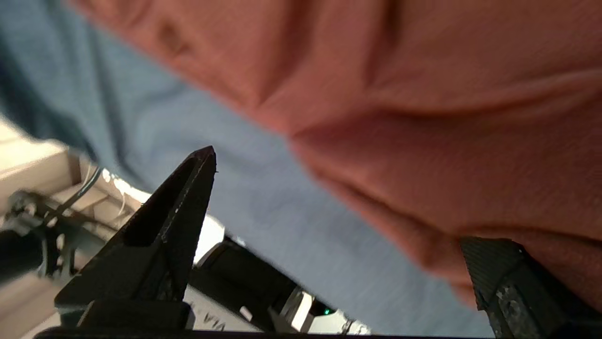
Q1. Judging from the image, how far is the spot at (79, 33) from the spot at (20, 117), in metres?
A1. Approx. 0.140m.

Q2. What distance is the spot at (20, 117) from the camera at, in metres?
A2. Approx. 0.274m.

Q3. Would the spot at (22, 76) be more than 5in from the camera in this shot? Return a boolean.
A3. True

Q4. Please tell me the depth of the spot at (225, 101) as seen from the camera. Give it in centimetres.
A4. Approx. 16.1cm.

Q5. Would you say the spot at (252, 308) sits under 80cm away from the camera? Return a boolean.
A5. True

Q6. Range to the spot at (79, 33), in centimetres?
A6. Approx. 19.8cm.

